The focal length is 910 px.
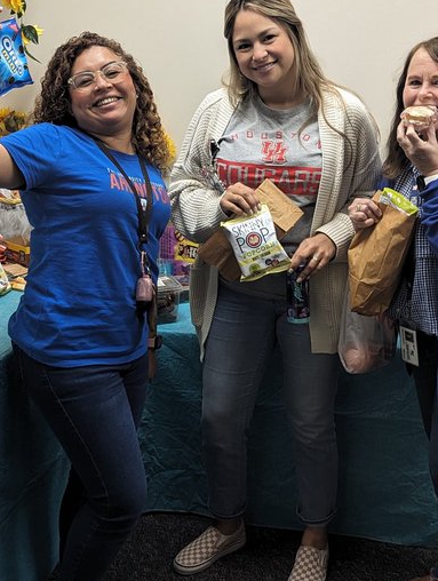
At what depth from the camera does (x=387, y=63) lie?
2.85 meters

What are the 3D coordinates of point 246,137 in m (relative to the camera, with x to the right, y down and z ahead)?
(0.07, -0.39, 2.26)

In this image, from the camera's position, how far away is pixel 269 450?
2715 mm

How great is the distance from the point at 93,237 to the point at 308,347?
0.68m

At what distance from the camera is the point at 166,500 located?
2.88 m

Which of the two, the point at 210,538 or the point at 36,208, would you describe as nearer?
the point at 36,208

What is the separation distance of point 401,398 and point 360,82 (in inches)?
40.6

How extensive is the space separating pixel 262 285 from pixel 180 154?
40 centimetres

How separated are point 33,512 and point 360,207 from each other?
3.76 ft

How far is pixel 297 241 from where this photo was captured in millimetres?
2262

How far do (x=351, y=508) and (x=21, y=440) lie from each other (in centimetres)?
101

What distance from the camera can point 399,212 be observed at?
6.61 ft

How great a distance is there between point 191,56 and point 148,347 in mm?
1205

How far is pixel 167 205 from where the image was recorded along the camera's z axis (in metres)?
2.13

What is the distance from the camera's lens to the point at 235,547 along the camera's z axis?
8.84 ft

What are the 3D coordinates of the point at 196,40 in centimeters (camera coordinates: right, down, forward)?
(-8, -83, 295)

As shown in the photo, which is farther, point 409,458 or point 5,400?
point 409,458

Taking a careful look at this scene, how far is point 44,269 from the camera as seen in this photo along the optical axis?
2.00 metres

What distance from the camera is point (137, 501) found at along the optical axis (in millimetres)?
2061

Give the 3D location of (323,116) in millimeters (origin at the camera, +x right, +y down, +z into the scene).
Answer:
(256, -429, 2194)

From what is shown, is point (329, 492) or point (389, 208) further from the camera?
point (329, 492)
